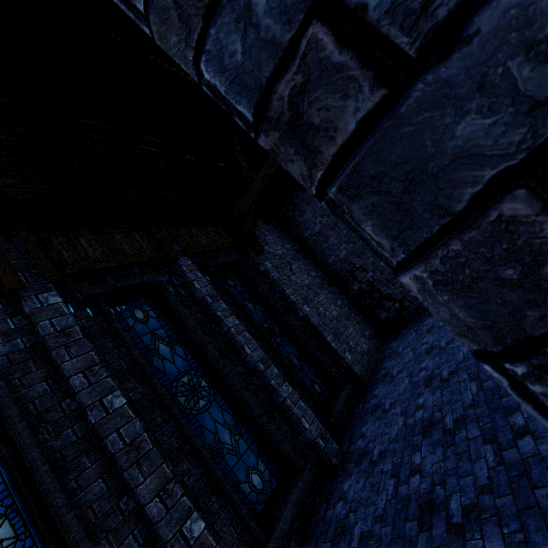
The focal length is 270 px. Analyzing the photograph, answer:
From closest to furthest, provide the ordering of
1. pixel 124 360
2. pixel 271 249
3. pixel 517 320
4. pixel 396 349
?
pixel 517 320, pixel 124 360, pixel 396 349, pixel 271 249

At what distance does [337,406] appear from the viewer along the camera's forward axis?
6.84 m

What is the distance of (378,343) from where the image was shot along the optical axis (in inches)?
415

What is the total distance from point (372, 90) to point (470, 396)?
5.53 metres

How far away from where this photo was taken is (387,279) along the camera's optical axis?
10758 mm

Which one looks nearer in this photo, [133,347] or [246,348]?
[133,347]

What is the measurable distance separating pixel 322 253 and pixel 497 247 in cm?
1164

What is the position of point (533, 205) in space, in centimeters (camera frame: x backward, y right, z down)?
(-37, 35, -9)

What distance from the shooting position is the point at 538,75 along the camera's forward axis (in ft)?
1.14

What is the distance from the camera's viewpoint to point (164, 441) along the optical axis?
4.20 metres

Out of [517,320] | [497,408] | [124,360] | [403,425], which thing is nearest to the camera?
[517,320]

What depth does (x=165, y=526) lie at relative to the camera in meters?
3.36

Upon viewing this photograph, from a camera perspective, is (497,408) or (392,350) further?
(392,350)

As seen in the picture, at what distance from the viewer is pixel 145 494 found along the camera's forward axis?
3443 millimetres

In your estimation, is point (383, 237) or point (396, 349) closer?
point (383, 237)

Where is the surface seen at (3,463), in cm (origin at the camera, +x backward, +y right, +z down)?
(-326, -321, 226)

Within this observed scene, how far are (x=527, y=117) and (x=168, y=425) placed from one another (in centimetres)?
521

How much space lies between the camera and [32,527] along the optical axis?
3.08m

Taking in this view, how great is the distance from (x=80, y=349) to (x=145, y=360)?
1012 mm

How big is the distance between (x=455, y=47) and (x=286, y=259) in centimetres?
1022

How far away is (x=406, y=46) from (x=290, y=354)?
7740 mm

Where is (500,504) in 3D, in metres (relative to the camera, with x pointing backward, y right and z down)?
(-2.74, 2.27, 2.31)

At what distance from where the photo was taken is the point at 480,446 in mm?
3494
